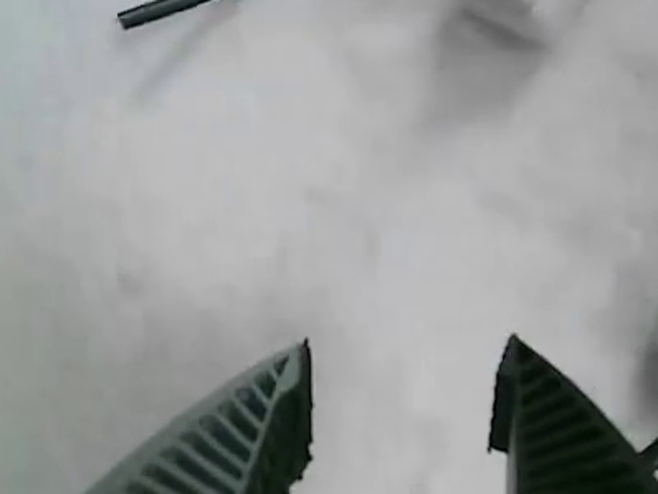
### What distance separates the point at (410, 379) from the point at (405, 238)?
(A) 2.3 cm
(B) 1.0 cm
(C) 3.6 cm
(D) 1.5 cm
(C)

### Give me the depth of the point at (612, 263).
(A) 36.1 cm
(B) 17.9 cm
(B)

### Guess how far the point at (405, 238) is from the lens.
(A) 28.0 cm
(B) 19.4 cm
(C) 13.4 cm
(B)

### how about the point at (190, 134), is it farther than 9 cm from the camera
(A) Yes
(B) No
(A)

